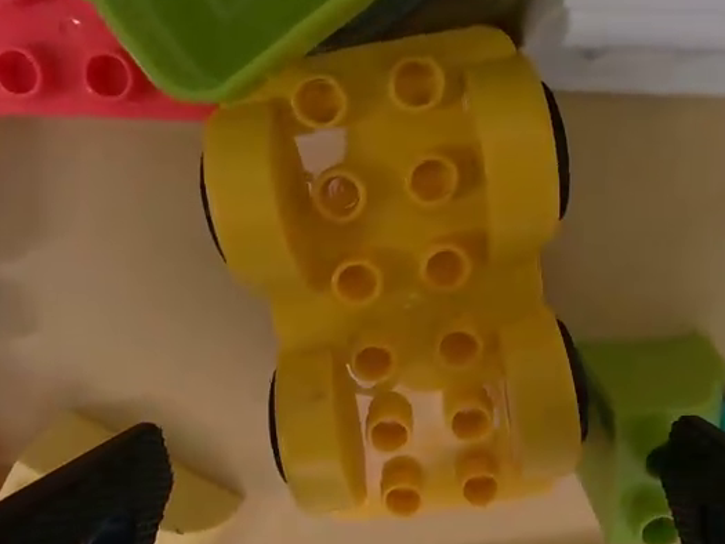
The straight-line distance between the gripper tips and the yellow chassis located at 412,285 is 0.03 m.
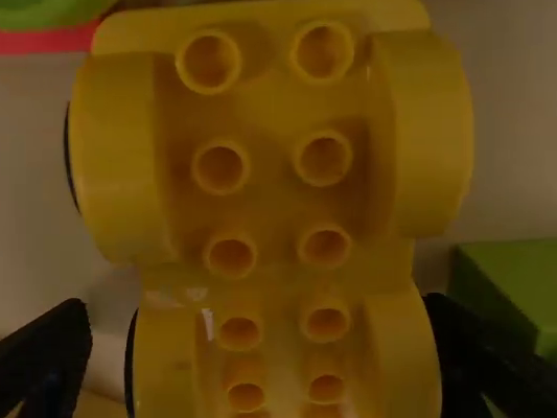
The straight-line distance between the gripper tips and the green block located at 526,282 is 0.06 m.
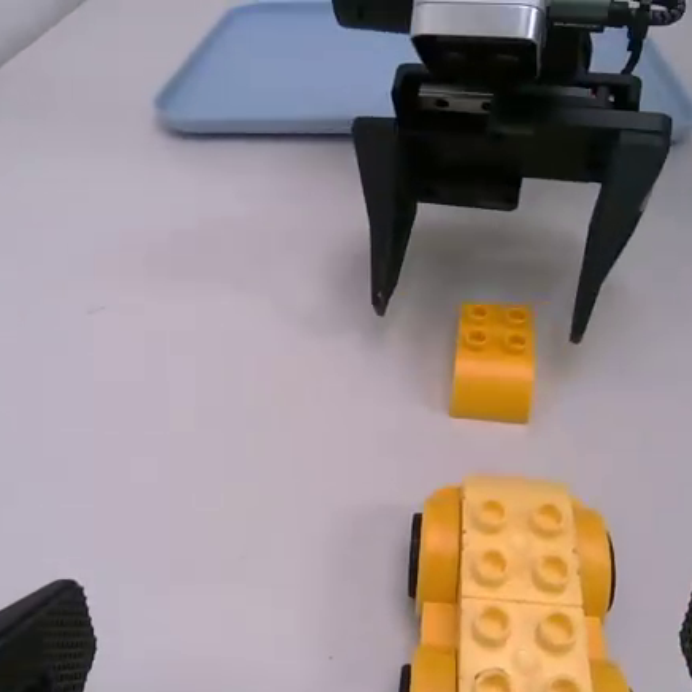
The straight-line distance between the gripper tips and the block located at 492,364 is 0.16 m.
